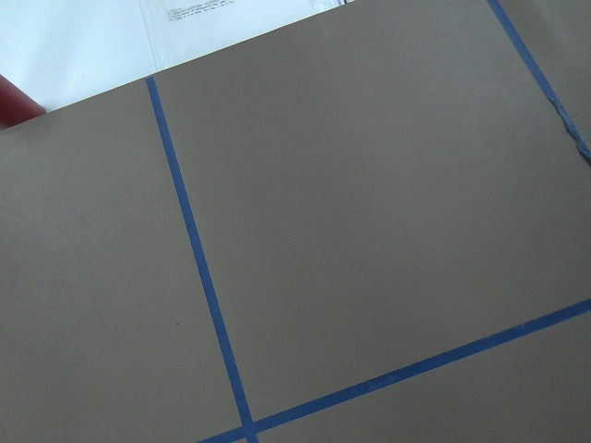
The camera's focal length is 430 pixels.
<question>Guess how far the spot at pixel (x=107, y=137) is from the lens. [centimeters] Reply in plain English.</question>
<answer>The spot at pixel (x=107, y=137) has a depth from the camera of 49.1 cm.</answer>
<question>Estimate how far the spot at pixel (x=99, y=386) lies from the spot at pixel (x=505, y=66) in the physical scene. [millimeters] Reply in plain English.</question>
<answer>The Euclidean distance from the spot at pixel (x=505, y=66) to the spot at pixel (x=99, y=386) measures 535 mm.</answer>
